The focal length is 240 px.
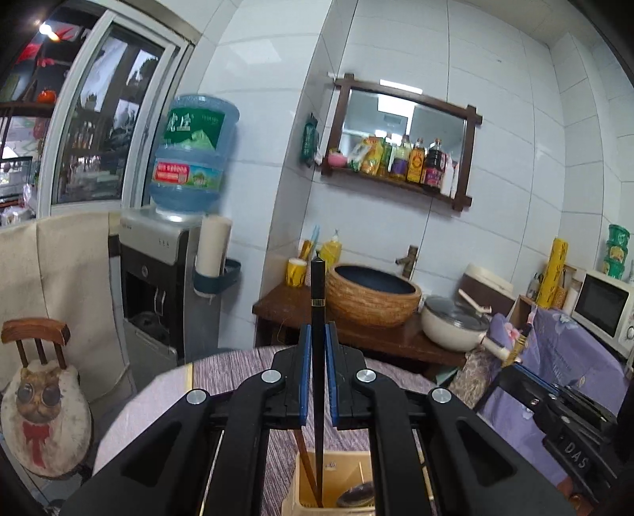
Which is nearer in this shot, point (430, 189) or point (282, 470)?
point (282, 470)

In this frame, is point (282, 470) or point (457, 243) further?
point (457, 243)

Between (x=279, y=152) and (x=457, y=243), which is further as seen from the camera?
(x=457, y=243)

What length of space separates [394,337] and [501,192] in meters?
0.941

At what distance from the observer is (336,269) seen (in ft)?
3.221

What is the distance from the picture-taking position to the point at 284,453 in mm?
303

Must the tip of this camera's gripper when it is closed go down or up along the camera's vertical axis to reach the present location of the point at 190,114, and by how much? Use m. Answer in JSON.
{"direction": "up", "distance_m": 0.483}

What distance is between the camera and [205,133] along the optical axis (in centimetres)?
58.9

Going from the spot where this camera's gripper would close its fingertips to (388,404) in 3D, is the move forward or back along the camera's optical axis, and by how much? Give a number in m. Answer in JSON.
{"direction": "back", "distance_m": 0.067}

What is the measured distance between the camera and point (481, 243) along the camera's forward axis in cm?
102.9

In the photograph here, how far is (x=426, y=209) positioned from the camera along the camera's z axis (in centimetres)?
106.2

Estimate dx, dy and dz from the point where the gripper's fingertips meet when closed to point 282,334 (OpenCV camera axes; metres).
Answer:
(-0.125, 0.206, 0.709)

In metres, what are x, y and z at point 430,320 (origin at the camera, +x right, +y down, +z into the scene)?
(0.393, 0.186, 0.766)

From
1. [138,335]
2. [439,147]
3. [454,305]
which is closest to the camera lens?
[138,335]

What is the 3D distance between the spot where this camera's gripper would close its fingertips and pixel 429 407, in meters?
0.078

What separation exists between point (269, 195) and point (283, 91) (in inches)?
15.62

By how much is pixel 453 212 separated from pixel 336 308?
2.443 ft

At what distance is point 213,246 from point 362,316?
0.520 meters

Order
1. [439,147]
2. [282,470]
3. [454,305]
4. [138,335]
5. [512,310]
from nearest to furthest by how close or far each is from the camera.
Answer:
[282,470] < [138,335] < [454,305] < [439,147] < [512,310]

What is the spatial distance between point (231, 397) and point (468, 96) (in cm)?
150.1

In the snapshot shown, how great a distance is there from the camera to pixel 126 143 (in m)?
0.596

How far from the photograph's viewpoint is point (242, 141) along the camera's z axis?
0.769 metres

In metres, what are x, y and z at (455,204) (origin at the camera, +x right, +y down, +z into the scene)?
(0.644, -0.293, 0.985)

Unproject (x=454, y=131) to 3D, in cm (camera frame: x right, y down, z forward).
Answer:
(69.0, -67.8, 94.5)

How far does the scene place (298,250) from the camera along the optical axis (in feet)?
4.012

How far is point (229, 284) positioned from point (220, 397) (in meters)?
0.733

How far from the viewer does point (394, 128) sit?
1009 mm
